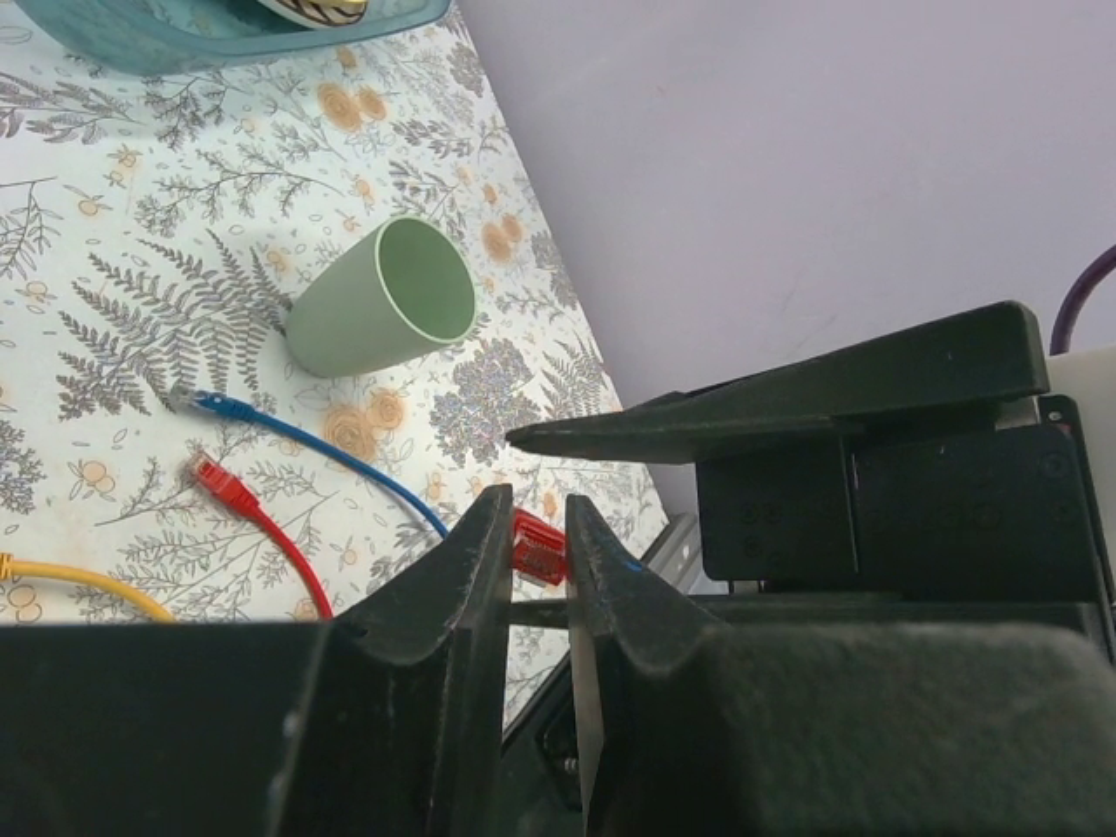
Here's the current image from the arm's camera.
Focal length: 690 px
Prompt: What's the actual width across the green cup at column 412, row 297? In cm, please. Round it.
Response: 7

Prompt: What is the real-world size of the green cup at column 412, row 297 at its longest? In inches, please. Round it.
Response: 5

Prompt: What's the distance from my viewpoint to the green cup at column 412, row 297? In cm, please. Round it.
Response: 43

